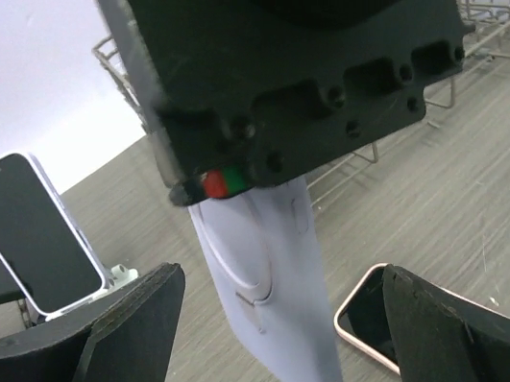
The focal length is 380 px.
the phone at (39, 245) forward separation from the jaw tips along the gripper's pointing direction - 132 mm
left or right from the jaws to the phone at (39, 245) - Left
